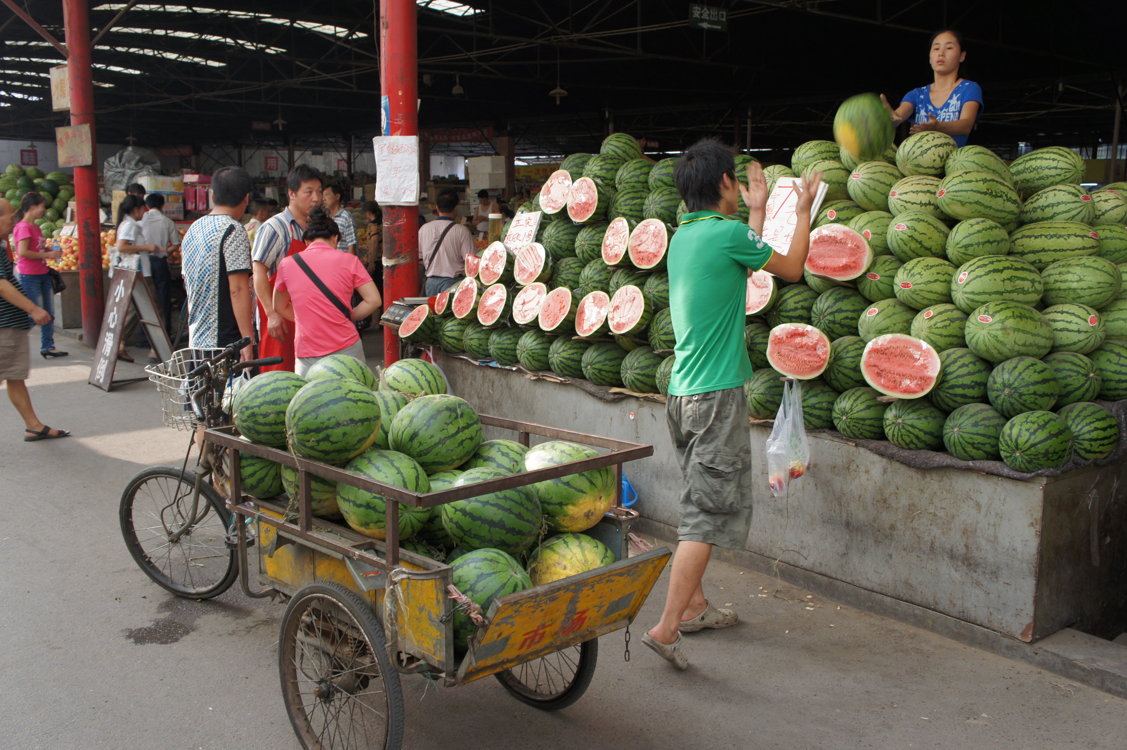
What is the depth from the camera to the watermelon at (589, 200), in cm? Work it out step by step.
Edges: (587, 177), (587, 223)
Actual size across the view: about 25.5 cm
Apparent size = 223 - 177 = 46 px
Focal length: about 1130 px
Depth = focal length * actual size / apparent size = 1130 * 25.5 / 46 = 626.4 cm
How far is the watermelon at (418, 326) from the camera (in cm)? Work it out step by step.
Edges: (424, 303), (424, 343)
Actual size across the view: about 23.9 cm
Apparent size = 343 - 303 = 40 px
Depth = focal length * actual size / apparent size = 1130 * 23.9 / 40 = 675.2 cm
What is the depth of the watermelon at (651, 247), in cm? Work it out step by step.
Edges: (650, 218), (650, 269)
Actual size across the view: about 26.0 cm
Apparent size = 269 - 218 = 51 px
Depth = focal length * actual size / apparent size = 1130 * 26.0 / 51 = 576.1 cm
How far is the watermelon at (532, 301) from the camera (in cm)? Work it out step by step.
Edges: (535, 282), (521, 325)
Actual size across the view: about 25.0 cm
Apparent size = sqrt((535 - 521)^2 + (325 - 282)^2) = 45 px
Depth = focal length * actual size / apparent size = 1130 * 25.0 / 45 = 627.8 cm
